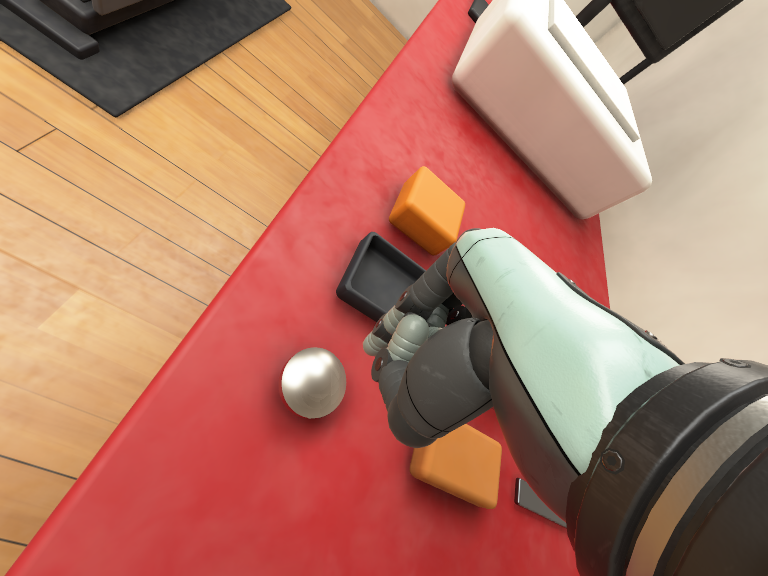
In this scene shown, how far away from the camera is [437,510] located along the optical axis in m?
0.329

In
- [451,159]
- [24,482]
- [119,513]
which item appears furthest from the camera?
[24,482]

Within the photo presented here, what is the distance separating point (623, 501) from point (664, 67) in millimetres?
1968

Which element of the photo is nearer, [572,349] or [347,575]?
[572,349]

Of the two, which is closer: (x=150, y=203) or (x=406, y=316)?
(x=406, y=316)

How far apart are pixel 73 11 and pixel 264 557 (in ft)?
4.867

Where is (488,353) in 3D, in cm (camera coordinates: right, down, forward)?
(3.0, 1.9, 9.2)

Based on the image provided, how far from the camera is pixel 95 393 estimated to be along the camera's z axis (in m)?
0.767

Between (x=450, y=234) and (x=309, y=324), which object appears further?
(x=450, y=234)

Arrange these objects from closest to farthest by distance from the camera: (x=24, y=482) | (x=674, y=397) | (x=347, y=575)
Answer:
(x=674, y=397)
(x=347, y=575)
(x=24, y=482)

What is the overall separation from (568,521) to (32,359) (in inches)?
42.59

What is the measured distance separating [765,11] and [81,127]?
2.251 m

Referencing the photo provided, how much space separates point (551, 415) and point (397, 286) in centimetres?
32.9

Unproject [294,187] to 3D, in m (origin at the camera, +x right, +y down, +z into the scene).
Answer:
(-0.367, -0.412, 1.296)

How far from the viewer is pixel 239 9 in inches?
56.54

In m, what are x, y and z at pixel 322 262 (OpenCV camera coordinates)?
(-0.069, -0.028, 0.352)

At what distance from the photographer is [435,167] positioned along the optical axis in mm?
543

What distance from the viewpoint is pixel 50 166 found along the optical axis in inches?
34.12

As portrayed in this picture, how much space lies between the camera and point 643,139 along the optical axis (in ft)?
3.938

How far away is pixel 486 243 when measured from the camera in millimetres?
120

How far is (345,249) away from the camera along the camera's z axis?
0.376 meters

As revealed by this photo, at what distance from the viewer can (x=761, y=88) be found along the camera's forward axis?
3.065 feet

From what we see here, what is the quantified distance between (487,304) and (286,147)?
1450 mm
